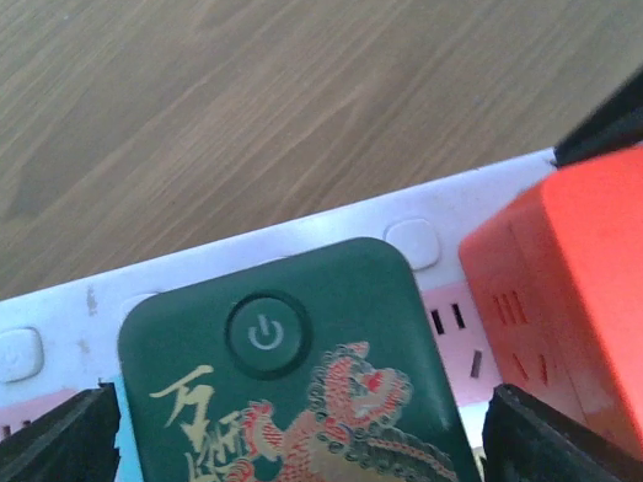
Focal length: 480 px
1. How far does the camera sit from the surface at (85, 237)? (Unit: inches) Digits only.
7.1
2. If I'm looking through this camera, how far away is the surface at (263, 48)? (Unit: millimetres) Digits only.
198
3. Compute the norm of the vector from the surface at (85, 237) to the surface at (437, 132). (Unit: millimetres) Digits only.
141
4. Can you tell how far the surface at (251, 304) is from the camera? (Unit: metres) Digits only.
0.083
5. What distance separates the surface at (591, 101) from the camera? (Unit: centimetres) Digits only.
19.0
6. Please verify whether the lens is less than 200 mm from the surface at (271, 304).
yes
